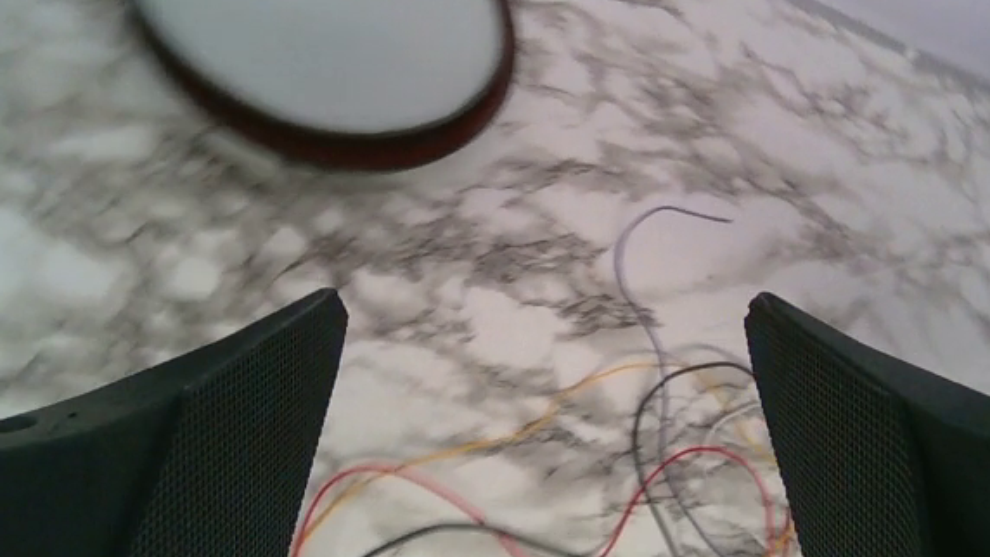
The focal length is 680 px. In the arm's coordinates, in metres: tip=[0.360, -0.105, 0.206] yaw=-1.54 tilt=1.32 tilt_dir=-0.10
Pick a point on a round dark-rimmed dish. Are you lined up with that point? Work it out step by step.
Round dark-rimmed dish: pixel (417, 146)
Going straight down, the gripper lands at: (340, 409)
Offset right in the picture ≈ 0.018 m
Offset up in the picture ≈ 0.131 m
Picture right, in the arm's axes = (cos(yaw), sin(yaw)) = (cos(-1.54), sin(-1.54)) = (0.031, -1.000)
Picture up, in the arm's axes = (-sin(yaw), cos(yaw)) = (1.000, 0.031)
Move = offset right * picture right + offset up * picture up = 0.018 * (0.031, -1.000) + 0.131 * (1.000, 0.031) = (0.132, -0.014) m
New position = tip + move = (0.360, -0.105) + (0.132, -0.014) = (0.492, -0.119) m
Distance to move = sqrt(0.132^2 + (-0.014)^2) = 0.133 m
Lined up (within 0.02 m)? 0.133 >= 0.02, so no
